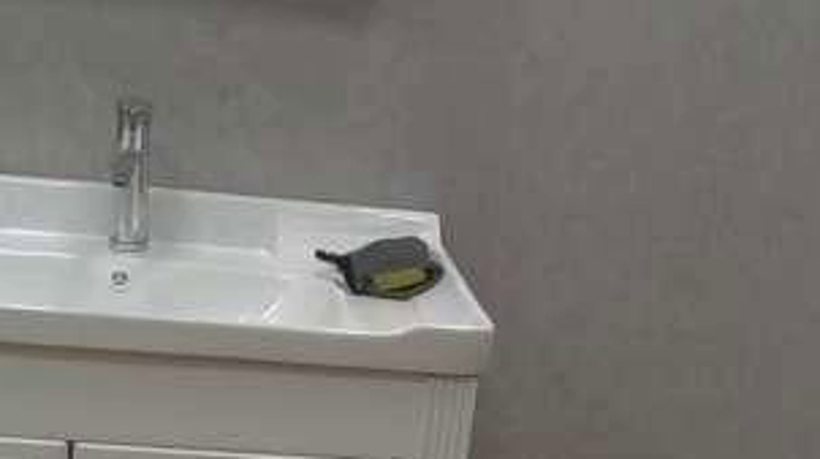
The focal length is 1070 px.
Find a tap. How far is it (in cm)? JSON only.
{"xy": [128, 175], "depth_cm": 123.2}
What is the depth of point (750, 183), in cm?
134.0
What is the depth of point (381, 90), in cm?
129.4
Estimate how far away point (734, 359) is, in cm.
138.7
